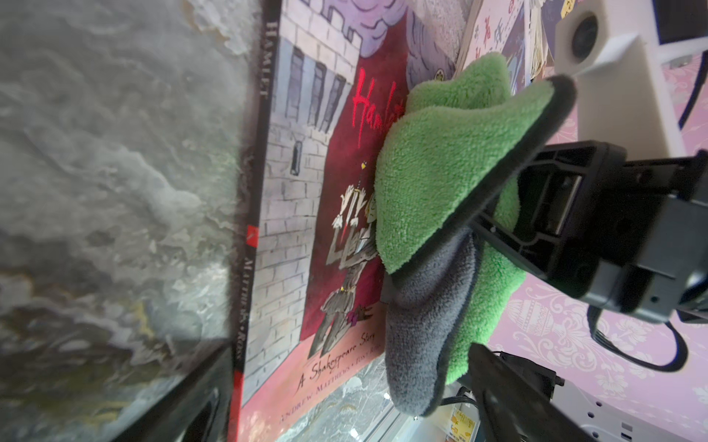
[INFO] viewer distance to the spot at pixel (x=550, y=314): 61 centimeters
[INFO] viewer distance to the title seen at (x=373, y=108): 13 centimeters
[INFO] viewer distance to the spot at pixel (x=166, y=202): 7 centimeters
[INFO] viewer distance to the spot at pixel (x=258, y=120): 8 centimeters
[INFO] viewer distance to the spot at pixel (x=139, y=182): 6 centimeters
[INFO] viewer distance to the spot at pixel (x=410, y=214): 12 centimeters
